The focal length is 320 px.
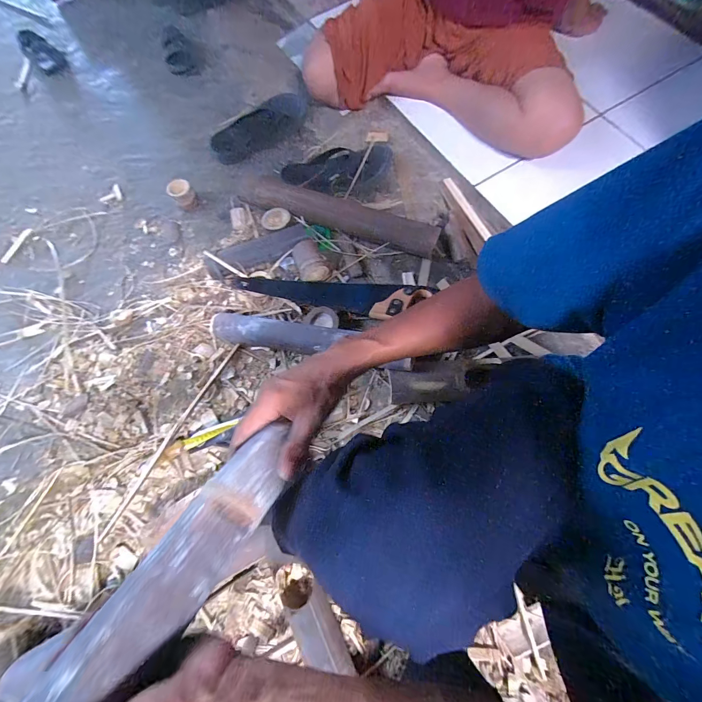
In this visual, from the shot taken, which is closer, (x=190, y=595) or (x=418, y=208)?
(x=190, y=595)

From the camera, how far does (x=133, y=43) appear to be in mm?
962

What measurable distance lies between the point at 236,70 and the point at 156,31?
25.8cm

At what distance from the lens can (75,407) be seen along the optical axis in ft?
2.216

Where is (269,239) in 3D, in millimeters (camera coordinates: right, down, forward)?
(-188, -258, 751)

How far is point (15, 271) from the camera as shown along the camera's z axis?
779mm

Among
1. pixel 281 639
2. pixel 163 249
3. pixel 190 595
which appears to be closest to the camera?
pixel 190 595

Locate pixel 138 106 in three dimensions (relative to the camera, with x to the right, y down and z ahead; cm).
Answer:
(-60.3, -69.4, 91.8)

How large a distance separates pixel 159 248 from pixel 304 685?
2.862 feet

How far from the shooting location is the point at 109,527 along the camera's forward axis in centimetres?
60.8

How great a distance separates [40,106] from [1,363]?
764 mm

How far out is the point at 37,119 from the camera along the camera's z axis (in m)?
0.915

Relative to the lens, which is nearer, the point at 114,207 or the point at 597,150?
the point at 597,150

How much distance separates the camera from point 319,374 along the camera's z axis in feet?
1.133

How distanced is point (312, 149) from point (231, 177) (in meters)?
0.226

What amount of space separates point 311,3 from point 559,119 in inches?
32.12

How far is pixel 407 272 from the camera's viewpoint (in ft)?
2.418

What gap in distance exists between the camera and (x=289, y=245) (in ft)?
2.416

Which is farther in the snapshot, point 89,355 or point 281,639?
point 89,355

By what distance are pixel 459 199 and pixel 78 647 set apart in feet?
2.895

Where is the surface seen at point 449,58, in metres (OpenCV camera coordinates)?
(0.227, -0.675, 0.745)

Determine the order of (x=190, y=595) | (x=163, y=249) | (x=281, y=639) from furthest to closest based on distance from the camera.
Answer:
(x=163, y=249), (x=281, y=639), (x=190, y=595)

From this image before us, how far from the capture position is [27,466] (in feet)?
2.137
